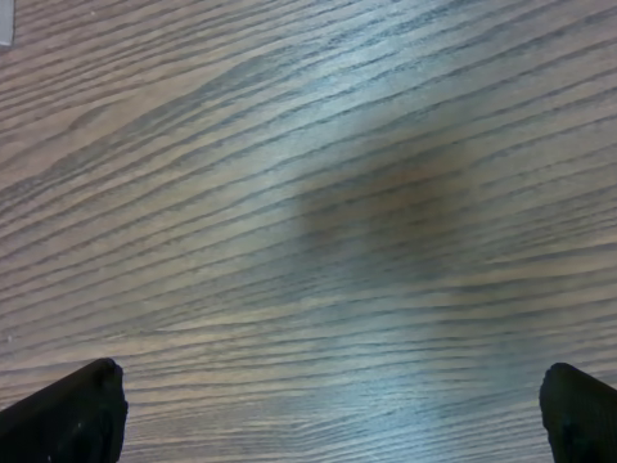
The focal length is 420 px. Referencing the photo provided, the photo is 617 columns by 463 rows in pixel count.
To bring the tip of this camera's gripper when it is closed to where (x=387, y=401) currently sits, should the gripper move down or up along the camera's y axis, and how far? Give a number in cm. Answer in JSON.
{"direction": "down", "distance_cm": 5.8}

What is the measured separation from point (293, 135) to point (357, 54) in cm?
4.5

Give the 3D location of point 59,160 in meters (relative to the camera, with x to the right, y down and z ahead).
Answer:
(-0.125, -0.036, 0.221)

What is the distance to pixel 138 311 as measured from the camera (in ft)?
0.778

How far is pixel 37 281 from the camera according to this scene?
0.244 meters

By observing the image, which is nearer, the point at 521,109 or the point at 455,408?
the point at 521,109

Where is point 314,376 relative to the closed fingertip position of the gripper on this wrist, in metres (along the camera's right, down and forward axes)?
(-0.004, 0.044, 0.132)

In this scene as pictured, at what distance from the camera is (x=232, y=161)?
0.203 m

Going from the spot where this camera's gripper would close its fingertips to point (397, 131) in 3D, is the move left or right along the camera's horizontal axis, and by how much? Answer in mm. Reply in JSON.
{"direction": "right", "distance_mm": 33}

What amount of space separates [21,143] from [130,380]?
0.462 feet

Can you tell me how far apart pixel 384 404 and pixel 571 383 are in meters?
0.157

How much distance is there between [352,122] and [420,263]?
0.242 feet

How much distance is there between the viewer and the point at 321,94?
18.6 cm

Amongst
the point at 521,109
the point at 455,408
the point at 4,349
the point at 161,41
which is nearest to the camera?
the point at 521,109

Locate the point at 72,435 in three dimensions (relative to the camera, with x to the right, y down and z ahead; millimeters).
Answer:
(-42, 37, 79)

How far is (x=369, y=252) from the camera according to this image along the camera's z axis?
202mm

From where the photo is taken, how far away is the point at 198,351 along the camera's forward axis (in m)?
0.237

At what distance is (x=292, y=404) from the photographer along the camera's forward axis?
0.235m

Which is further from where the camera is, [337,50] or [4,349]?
[4,349]

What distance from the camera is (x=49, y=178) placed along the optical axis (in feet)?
0.738

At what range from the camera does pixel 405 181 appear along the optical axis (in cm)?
19.0

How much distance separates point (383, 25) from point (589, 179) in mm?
112

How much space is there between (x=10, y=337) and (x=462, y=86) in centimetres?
28.4

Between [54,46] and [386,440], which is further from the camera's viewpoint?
[386,440]

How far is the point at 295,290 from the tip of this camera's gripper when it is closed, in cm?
12.1

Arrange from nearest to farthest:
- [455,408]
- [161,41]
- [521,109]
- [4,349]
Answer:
[521,109] < [161,41] < [455,408] < [4,349]

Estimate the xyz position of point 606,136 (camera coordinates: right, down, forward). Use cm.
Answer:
(12.8, -4.1, 16.7)
